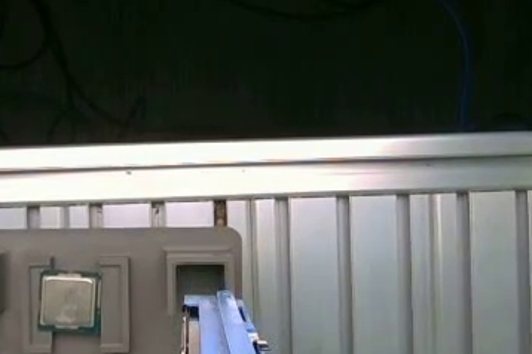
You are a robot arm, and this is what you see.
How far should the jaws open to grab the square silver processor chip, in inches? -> 1.3 in
